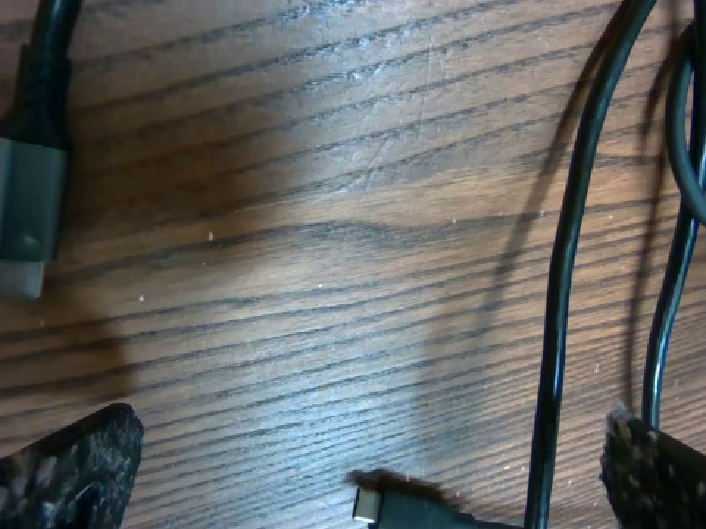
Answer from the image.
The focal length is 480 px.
the point at (177,316)/the point at (702,382) farther from lens:
the point at (702,382)
the point at (31,434) observed depth:
106 mm
depth at the point at (315,213):
105 mm
distance camera to the point at (400,319):
118 mm
